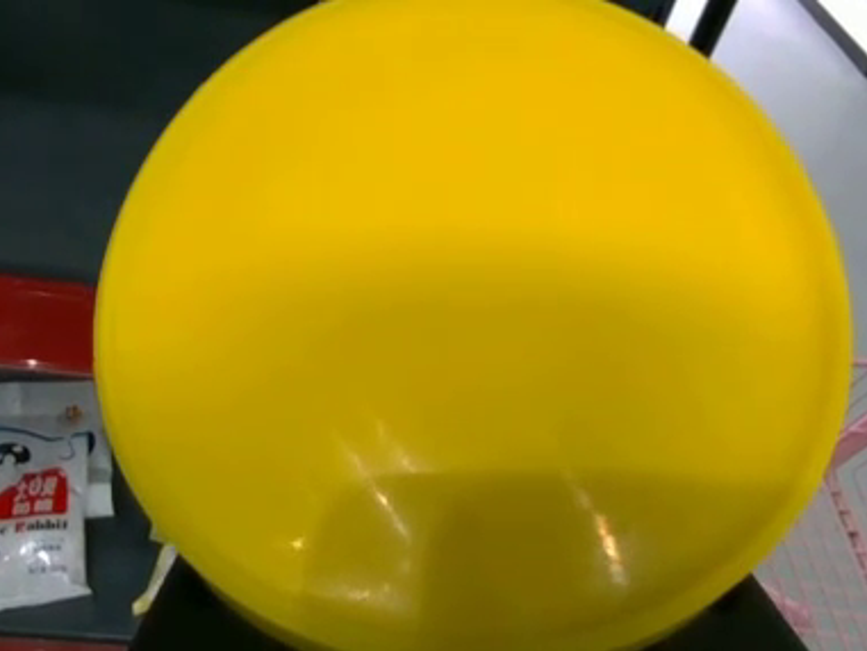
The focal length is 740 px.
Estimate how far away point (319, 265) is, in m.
0.076
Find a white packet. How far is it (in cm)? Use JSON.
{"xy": [7, 558], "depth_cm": 64.9}
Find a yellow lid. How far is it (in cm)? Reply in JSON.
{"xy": [474, 319], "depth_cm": 7.4}
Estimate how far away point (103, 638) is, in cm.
64.5
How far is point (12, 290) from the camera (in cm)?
31.5
